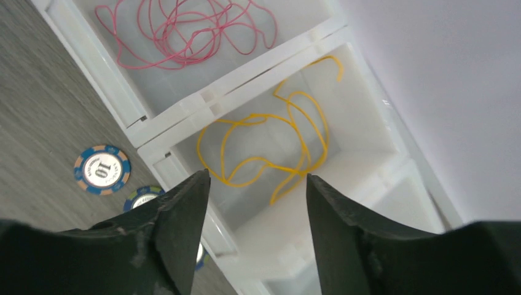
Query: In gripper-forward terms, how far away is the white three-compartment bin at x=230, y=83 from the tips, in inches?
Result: 2.3
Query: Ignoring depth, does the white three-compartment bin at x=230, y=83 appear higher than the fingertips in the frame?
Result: Yes
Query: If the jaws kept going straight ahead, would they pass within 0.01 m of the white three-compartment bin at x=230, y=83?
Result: No
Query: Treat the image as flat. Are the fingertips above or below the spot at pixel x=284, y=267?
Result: Above
